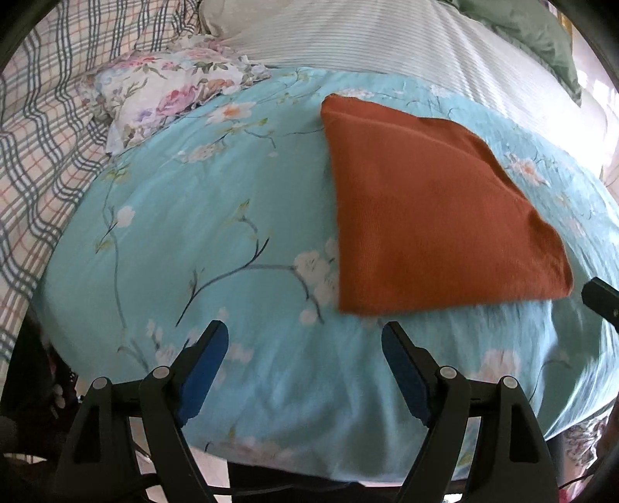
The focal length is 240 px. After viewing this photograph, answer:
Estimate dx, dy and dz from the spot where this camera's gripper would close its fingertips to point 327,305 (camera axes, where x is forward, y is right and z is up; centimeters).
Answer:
(1.7, 1.5, 0.7)

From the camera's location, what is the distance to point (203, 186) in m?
0.232

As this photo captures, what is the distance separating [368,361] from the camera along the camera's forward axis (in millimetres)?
126

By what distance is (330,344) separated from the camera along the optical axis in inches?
5.24

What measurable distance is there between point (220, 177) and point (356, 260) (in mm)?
185

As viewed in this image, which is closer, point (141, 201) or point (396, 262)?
point (396, 262)

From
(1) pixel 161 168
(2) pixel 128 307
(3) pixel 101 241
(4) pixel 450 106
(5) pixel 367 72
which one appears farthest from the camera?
(5) pixel 367 72

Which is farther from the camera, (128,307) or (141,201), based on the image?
(141,201)

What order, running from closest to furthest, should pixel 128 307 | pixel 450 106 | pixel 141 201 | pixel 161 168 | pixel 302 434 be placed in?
pixel 302 434 < pixel 128 307 < pixel 141 201 < pixel 161 168 < pixel 450 106

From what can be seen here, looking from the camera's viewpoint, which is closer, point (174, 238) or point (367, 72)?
point (174, 238)

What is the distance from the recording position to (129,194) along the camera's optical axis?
0.235 m

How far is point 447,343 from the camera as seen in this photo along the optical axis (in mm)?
127

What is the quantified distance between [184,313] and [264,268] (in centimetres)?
6.5

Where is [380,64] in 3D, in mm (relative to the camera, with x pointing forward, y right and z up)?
(428, 191, 493)

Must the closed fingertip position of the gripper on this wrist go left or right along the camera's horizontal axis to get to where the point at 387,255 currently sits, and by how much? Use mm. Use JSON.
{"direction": "right", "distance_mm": 50}

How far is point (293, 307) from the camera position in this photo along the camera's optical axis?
5.85 inches

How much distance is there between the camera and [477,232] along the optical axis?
14.9 centimetres

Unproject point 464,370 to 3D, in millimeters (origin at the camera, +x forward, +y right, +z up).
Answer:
(115, 102, -70)

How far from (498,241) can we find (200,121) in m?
0.463

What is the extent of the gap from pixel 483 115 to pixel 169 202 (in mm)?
671

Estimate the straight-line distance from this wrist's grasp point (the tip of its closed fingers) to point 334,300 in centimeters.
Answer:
2.8

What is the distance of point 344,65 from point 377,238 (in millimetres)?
577

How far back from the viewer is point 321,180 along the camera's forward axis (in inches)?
9.08

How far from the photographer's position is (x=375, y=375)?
12.2 cm

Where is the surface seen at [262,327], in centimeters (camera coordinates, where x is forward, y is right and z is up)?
(14.1, -2.6, -4.1)

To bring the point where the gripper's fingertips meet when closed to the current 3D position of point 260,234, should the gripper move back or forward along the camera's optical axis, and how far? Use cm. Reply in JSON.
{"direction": "forward", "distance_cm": 5.7}

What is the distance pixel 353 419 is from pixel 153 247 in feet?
0.667
